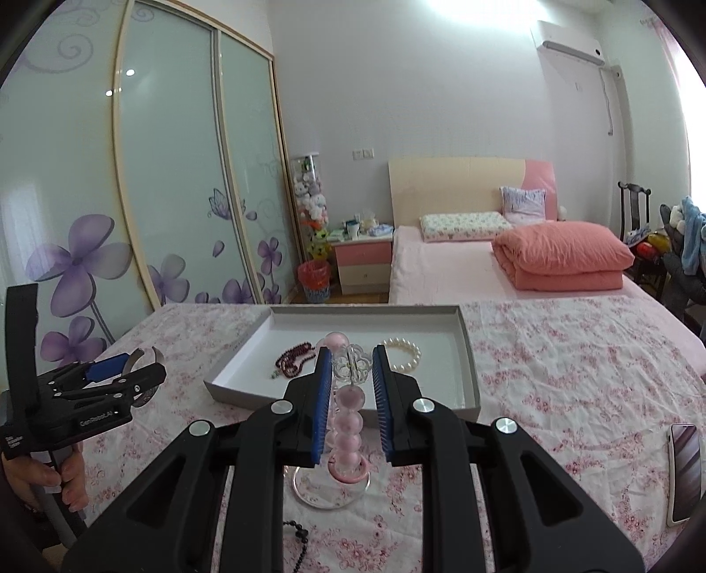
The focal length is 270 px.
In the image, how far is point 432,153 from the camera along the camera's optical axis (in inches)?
78.31

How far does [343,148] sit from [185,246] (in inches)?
61.05

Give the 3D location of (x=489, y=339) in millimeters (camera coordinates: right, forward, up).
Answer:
(203, 364, -79)

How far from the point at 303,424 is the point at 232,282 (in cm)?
165.0

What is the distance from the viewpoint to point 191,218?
119.9cm

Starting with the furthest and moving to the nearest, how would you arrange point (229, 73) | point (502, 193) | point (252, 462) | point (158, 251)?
point (502, 193) → point (229, 73) → point (158, 251) → point (252, 462)

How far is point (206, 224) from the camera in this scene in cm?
131.8

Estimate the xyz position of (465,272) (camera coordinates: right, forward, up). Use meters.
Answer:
(0.577, 1.307, 0.070)

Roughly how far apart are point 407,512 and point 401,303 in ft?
3.263

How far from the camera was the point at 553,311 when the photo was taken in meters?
0.389

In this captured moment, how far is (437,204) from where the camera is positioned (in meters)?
2.078

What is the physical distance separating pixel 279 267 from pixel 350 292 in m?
0.610

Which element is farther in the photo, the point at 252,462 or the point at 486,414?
the point at 486,414

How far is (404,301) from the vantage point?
114.5 cm

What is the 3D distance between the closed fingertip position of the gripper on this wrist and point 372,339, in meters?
0.281

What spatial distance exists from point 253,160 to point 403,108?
4.168 feet

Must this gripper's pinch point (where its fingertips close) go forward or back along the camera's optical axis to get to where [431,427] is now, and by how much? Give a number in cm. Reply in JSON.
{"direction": "back", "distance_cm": 6.2}

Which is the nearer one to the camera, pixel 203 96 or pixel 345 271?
pixel 203 96

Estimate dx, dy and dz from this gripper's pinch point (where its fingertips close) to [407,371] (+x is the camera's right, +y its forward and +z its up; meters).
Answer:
(0.068, 0.203, -0.072)

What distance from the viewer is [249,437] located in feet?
0.203

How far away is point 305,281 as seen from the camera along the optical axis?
7.003 ft

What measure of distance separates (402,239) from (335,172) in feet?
2.831

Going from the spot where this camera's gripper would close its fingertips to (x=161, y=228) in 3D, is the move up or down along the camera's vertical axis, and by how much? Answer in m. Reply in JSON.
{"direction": "up", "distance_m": 0.302}

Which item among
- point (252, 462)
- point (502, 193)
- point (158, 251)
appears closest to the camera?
point (252, 462)

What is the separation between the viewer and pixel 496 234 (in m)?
1.653

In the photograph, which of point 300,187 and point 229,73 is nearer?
point 229,73

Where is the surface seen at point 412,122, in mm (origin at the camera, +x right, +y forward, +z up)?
(494, 1911, 1350)
